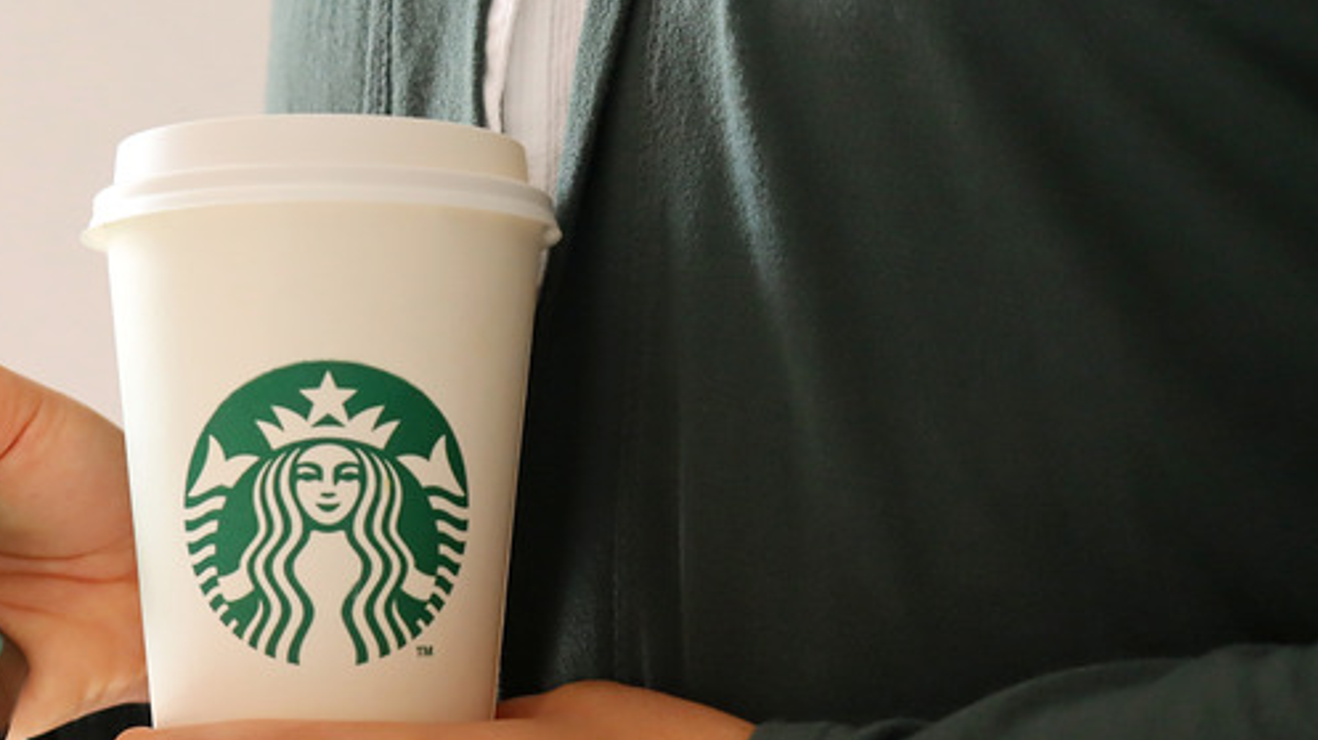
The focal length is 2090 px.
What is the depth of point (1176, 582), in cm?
39.8
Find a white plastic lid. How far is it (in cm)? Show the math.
Position in the image: (319, 168)
Edge pixels: (118, 168), (526, 173)
Span in the image = √((526 - 118)² + (173 - 168)²) = 408 px
True span ≈ 7.7 cm
Distance = focal length × true span / span in the image = 2090 × 7.7 / 408 = 39.4 cm
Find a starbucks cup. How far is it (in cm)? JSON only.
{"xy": [324, 409], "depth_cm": 40.1}
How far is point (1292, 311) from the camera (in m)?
0.39
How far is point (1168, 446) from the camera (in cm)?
39.4
